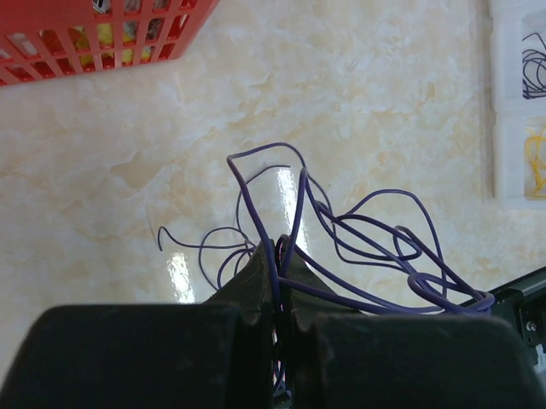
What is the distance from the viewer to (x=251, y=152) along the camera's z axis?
1.083ft

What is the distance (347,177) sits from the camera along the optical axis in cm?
36.9

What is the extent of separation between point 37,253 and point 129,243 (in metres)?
0.07

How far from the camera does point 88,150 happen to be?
0.28m

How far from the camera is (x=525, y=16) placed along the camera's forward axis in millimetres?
390

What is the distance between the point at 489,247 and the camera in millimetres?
449

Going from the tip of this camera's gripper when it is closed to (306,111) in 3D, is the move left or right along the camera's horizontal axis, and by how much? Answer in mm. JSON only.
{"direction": "right", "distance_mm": 30}

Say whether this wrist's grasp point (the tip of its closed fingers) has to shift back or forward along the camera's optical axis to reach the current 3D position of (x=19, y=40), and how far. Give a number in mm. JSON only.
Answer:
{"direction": "forward", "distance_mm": 36}

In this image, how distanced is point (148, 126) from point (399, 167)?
278 millimetres

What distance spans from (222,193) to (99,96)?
13.4cm

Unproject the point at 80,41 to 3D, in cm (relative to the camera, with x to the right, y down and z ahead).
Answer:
(-12.3, -10.3, 20.6)

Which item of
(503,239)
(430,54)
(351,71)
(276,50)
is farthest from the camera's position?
(503,239)

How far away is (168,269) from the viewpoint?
306 millimetres

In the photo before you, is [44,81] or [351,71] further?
[351,71]

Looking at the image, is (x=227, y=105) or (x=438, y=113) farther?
(x=438, y=113)

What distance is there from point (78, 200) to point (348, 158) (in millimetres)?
266

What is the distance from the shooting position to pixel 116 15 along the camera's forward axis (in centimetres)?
17.9

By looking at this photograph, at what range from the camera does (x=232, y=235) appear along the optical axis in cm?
32.6

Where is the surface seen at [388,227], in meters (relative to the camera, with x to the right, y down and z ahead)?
(0.129, 0.026, 0.387)

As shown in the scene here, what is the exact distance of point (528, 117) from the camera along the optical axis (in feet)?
1.29

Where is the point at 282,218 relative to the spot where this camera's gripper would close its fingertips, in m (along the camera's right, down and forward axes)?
(0.005, -0.005, 0.195)

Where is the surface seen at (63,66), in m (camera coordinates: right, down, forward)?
(-0.159, -0.103, 0.245)

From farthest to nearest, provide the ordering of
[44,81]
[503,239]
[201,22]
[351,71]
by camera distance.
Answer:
1. [503,239]
2. [351,71]
3. [44,81]
4. [201,22]

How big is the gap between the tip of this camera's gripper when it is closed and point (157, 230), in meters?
0.19

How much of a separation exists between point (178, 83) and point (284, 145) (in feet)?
0.38

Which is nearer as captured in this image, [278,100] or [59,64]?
[59,64]

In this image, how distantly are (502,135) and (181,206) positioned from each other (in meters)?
0.39
